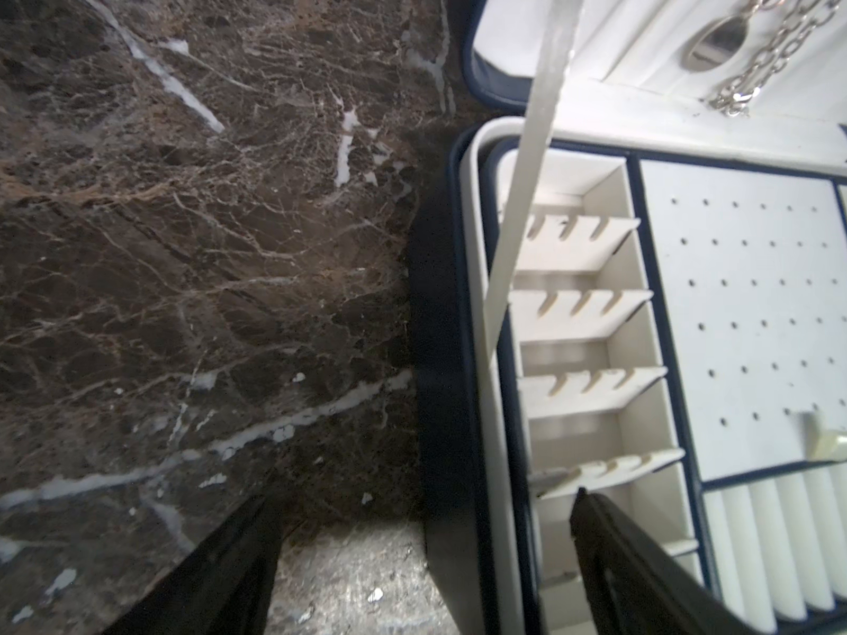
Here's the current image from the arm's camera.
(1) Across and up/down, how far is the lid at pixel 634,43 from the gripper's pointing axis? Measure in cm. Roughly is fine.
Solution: right: 7 centimetres, up: 11 centimetres
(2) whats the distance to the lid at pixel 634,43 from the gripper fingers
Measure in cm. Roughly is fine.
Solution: 15 centimetres
